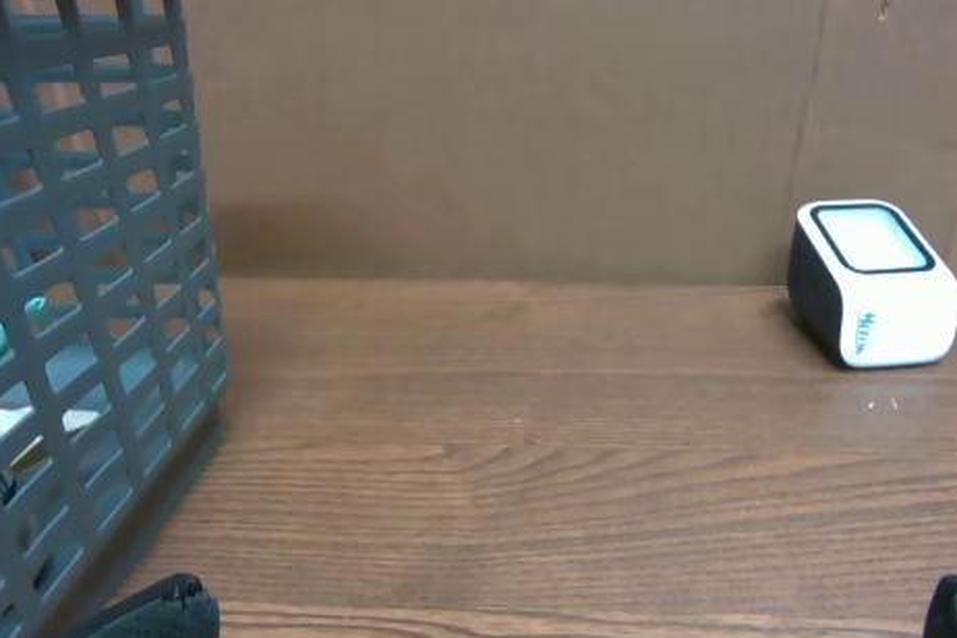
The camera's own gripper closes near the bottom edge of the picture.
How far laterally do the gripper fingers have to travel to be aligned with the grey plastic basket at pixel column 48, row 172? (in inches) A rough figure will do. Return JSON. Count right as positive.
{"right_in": -7}

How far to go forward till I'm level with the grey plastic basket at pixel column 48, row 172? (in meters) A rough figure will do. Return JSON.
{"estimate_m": 0.17}

